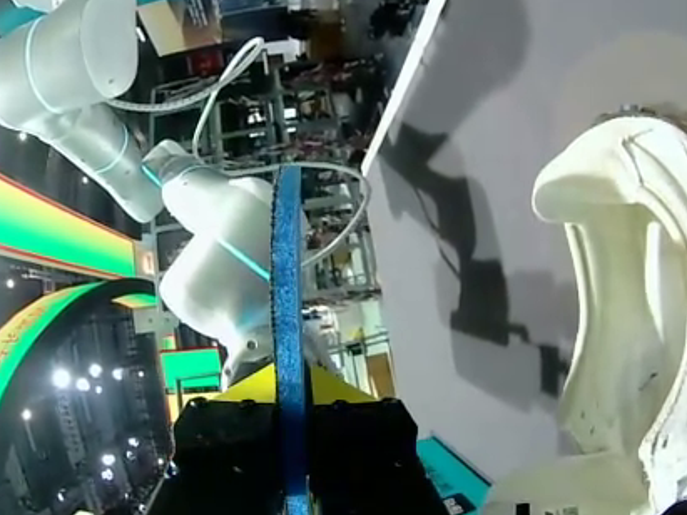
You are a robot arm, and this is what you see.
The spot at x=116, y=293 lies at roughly four thousand eight hundred eighty-four millimetres from the camera.
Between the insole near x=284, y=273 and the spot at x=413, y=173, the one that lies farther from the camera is the spot at x=413, y=173.
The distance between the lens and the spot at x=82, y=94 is two hundred fifty-two millimetres.
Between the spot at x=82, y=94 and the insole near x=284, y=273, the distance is three hundred twenty-eight millimetres.
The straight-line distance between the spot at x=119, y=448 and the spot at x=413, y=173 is seven thousand one hundred nine millimetres.
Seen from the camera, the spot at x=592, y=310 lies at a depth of one hundred forty-one millimetres.
